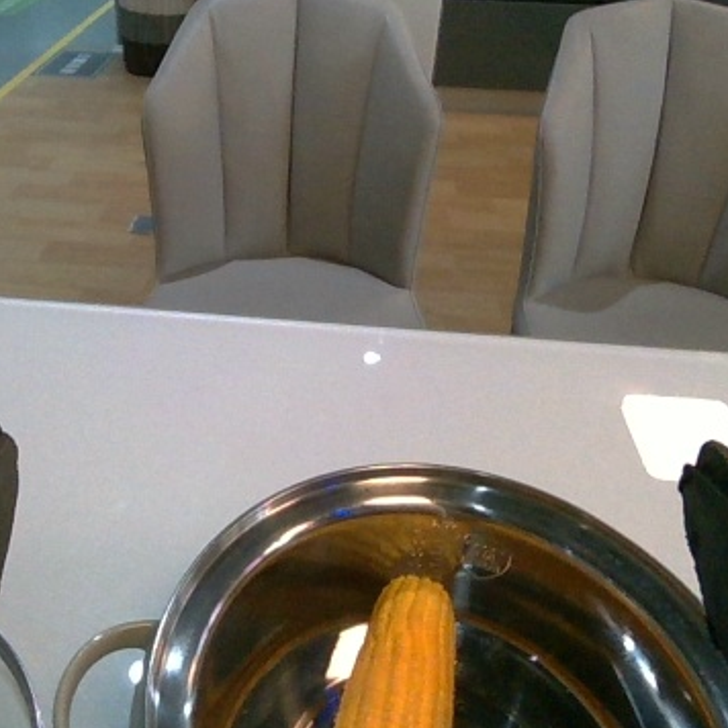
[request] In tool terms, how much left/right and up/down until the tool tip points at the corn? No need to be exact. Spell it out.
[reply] Right two inches / down nine inches
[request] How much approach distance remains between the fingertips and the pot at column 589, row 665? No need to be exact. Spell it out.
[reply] Seven inches
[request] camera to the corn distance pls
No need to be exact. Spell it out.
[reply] Thirteen inches
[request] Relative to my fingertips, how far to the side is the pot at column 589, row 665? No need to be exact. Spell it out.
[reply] Right six inches
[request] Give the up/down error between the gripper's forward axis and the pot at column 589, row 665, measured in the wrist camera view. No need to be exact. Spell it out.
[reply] Down eleven inches
